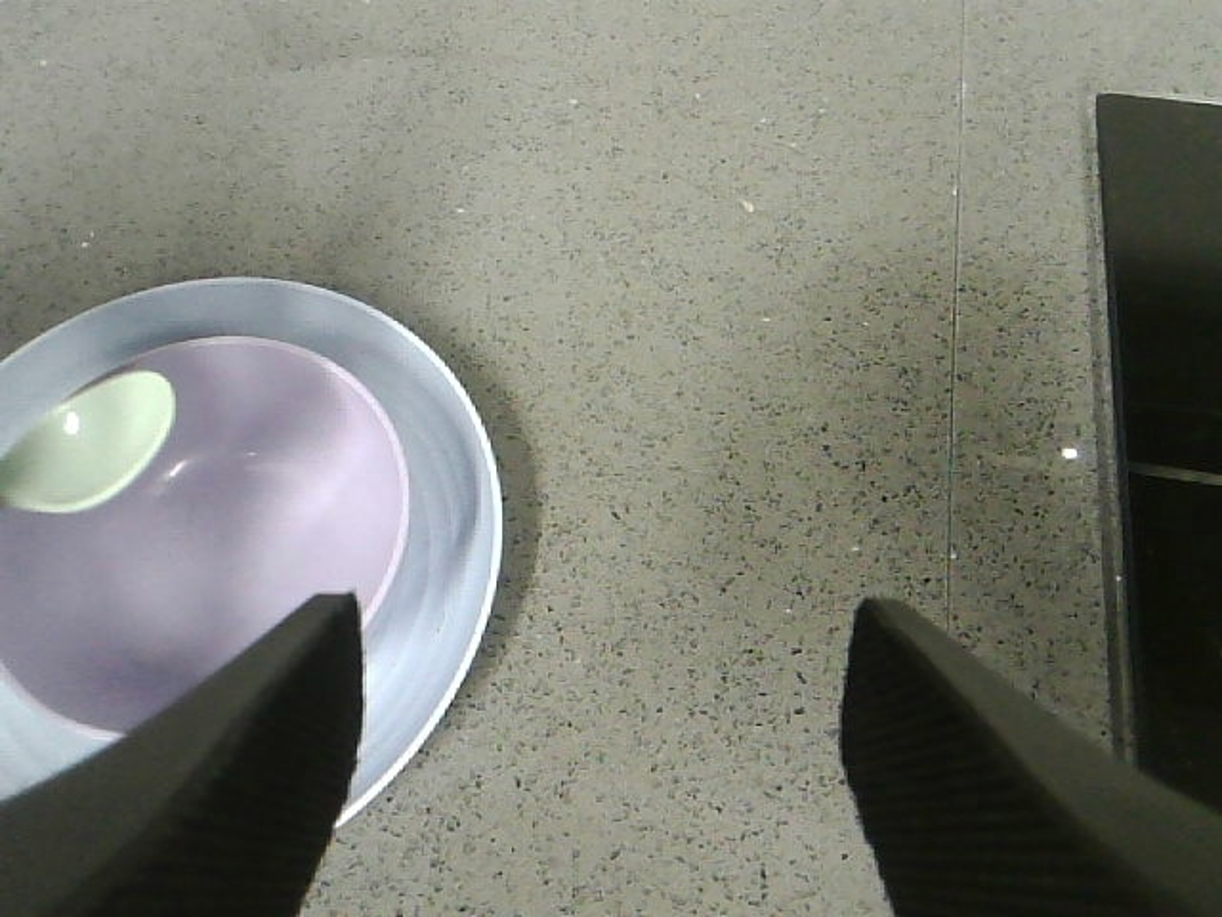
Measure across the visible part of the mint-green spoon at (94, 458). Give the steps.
Physical size: about 3.4 cm
Edges: (59, 405), (117, 492)
Size in pixels = sqrt((117 - 59)^2 + (492 - 405)^2) = 105 px
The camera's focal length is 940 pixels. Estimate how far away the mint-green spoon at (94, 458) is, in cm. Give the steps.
Distance = focal length * physical size / size in pixels = 940 * 3.4 / 105 = 30.4 cm
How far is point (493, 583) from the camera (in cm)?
31.5
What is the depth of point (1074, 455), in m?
0.363
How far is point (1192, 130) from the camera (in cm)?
43.4
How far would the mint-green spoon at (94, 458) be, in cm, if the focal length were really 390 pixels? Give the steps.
Distance = focal length * physical size / size in pixels = 390 * 3.4 / 105 = 12.6 cm
